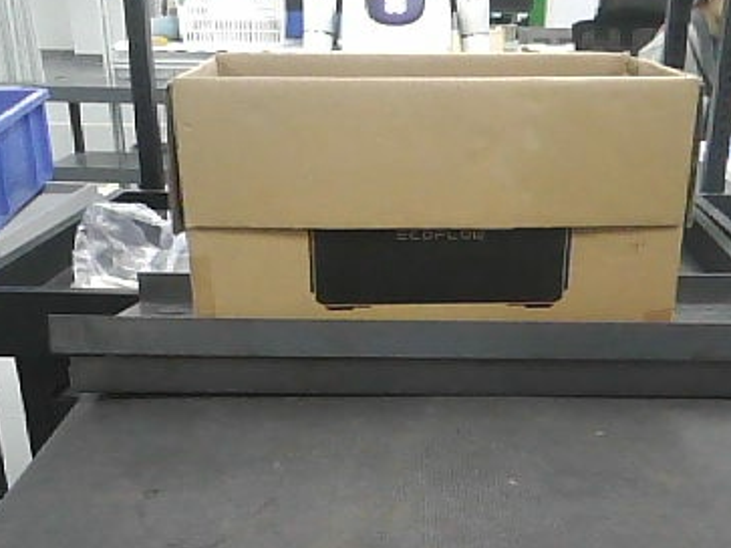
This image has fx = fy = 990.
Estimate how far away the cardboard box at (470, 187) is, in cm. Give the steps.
True size ≈ 46.3 cm
Opposite edges: (180, 187), (689, 187)
Apparent size = 689 - 180 = 509 px
Depth = focal length × true size / apparent size = 990 × 46.3 / 509 = 90.1 cm
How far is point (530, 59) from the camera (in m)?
1.073
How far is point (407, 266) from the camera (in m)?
0.939
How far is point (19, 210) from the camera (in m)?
1.730
